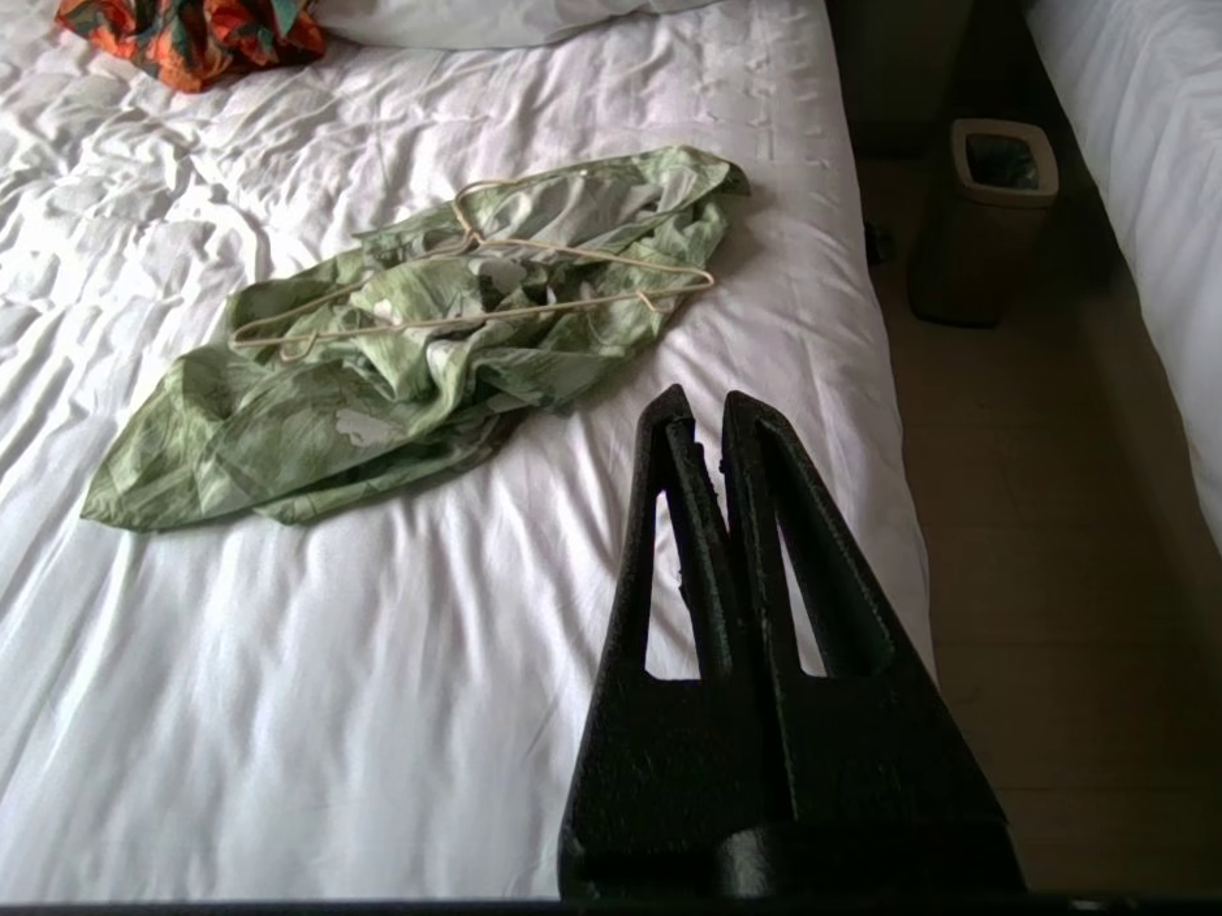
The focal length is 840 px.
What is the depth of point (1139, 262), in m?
1.164
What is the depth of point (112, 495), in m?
0.586
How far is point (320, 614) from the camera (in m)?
0.560
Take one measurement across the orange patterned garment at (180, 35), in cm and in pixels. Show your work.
Physical size ≈ 30.8 cm
Opposite edges: (81, 35), (324, 35)
Size in pixels = 324 - 81 = 243 px
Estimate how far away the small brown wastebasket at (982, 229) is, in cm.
146.9
